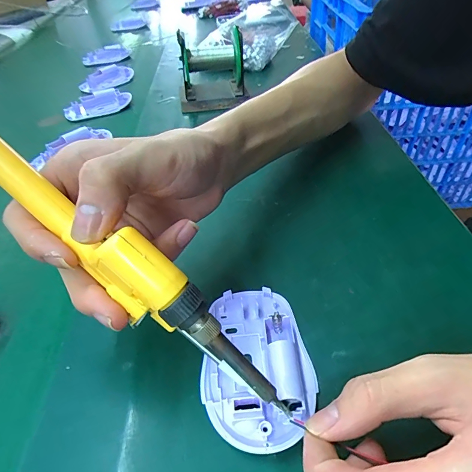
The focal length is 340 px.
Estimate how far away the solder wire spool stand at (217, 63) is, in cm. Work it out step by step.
Endpoints: (234, 27), (234, 107)
Physical size ≈ 11.0 cm
Apparent size = 107 - 27 = 80 px
Depth = focal length · physical size / apparent size = 340 · 11.0 / 80 = 46.8 cm
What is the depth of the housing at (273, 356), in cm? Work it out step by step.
Endpoints: (264, 286), (263, 454)
Physical size ≈ 9.7 cm
Apparent size = √((264 - 263)² + (454 - 286)²) = 168 px
Depth = focal length · physical size / apparent size = 340 · 9.7 / 168 = 19.6 cm
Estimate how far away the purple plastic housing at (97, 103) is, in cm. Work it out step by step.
Endpoints: (63, 112), (132, 97)
Physical size ≈ 10.5 cm
Apparent size = √((132 - 63)² + (112 - 97)²) = 71 px
Depth = focal length · physical size / apparent size = 340 · 10.5 / 71 = 50.3 cm
